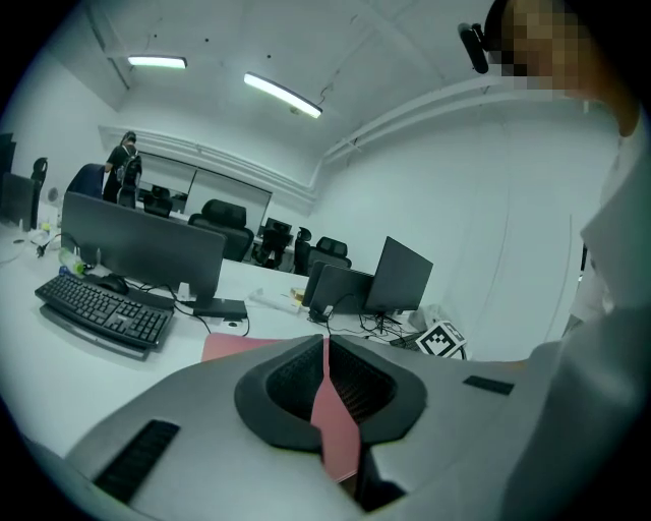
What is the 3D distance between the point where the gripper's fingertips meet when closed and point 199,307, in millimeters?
512

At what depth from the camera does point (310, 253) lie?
5.694 ft

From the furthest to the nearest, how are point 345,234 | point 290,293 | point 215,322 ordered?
point 345,234
point 290,293
point 215,322

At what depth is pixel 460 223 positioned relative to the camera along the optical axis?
103.4 centimetres

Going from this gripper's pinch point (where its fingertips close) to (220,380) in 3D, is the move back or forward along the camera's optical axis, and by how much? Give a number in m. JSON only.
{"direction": "back", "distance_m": 0.062}

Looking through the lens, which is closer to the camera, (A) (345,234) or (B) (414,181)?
(B) (414,181)

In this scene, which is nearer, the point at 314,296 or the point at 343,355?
the point at 343,355

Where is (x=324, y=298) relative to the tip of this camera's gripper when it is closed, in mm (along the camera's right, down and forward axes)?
(-12, 131, 601)

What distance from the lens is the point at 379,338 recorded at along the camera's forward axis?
2.182 ft

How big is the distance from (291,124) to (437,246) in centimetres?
342.5

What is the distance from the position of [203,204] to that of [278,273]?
117.72 inches

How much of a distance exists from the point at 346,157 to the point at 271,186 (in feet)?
5.719

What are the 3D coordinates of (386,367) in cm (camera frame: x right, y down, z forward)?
(2.8, 5.1, 6.1)

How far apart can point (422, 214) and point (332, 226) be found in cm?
163.2

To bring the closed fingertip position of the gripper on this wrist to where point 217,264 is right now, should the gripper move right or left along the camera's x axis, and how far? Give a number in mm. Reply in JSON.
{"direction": "left", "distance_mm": 386}

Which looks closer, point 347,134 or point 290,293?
point 290,293

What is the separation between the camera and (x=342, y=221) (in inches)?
99.06

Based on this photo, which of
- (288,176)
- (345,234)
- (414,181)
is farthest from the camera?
(288,176)

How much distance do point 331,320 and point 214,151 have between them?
327.5 cm

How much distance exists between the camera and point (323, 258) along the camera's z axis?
1731 mm

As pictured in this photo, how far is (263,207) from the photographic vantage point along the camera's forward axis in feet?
10.767

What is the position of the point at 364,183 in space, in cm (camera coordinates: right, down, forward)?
(61.2, -120.3, 224.1)

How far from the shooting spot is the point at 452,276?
40.46 inches

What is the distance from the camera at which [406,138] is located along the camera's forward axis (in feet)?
5.469

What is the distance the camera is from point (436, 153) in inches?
50.14

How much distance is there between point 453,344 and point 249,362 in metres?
0.323

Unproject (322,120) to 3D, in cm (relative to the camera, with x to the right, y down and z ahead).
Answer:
(-5.4, -259.1, 227.5)
